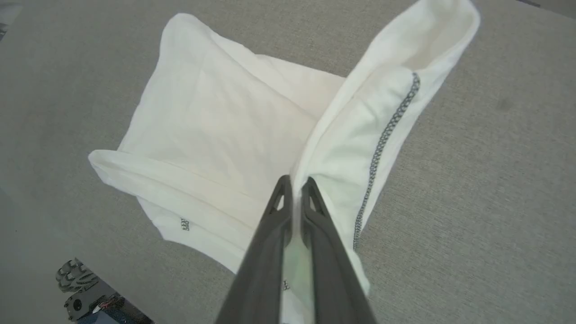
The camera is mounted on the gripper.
farther item, pixel (184,48) vs pixel (389,75) ... pixel (184,48)
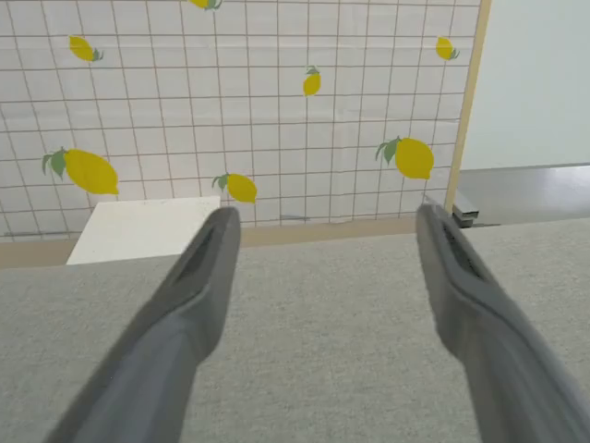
farther item, pixel (550,92) vs pixel (54,67) ... pixel (550,92)
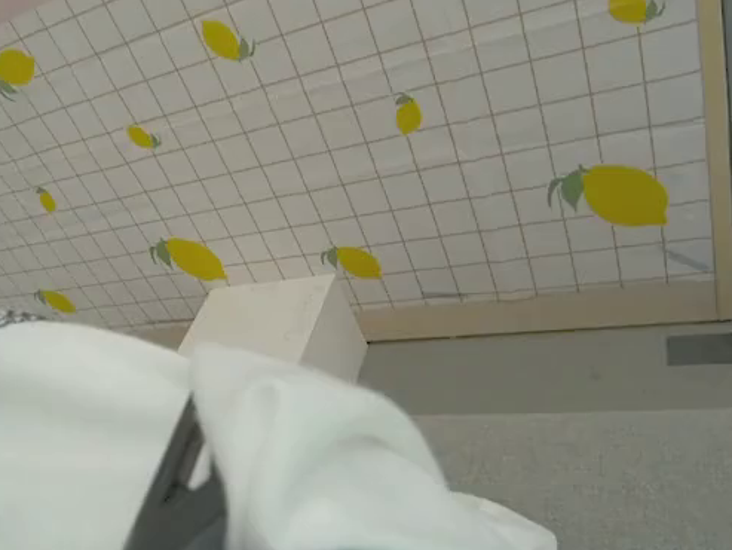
farther item, pixel (352,15) vs pixel (162,201) ... pixel (162,201)
